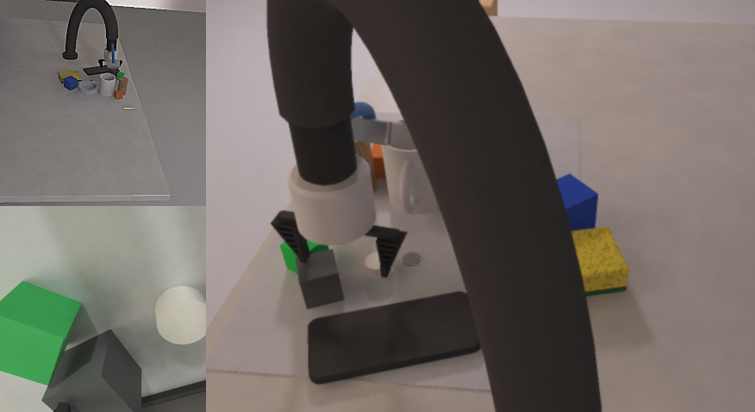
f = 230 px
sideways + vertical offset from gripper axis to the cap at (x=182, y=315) 0.016 metres right, then 0.042 metres up
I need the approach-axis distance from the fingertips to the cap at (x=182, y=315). 0.022 metres
